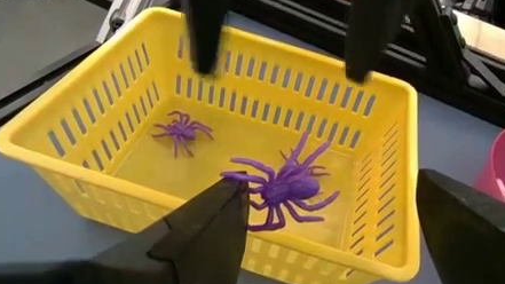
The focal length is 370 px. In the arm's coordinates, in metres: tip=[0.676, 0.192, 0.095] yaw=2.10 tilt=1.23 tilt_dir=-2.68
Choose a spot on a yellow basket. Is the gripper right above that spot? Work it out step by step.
Yellow basket: pixel (70, 128)
Where the gripper would land: (313, 242)
Offset right in the picture: about -0.103 m
Offset up in the picture: about 0.048 m
Picture right, in the arm's axes = (cos(yaw), sin(yaw)) = (cos(2.10), sin(2.10)) = (-0.505, 0.863)
Picture up, in the arm's axes = (-sin(yaw), cos(yaw)) = (-0.863, -0.505)
Move = offset right * picture right + offset up * picture up = -0.103 * (-0.505, 0.863) + 0.048 * (-0.863, -0.505) = (0.011, -0.113) m
Goal = tip + move = (0.676, 0.192) + (0.011, -0.113) = (0.687, 0.079) m
Distance to move = sqrt(0.011^2 + (-0.113)^2) = 0.114 m
Lined up (within 0.02 m)? 0.114 >= 0.02, so no
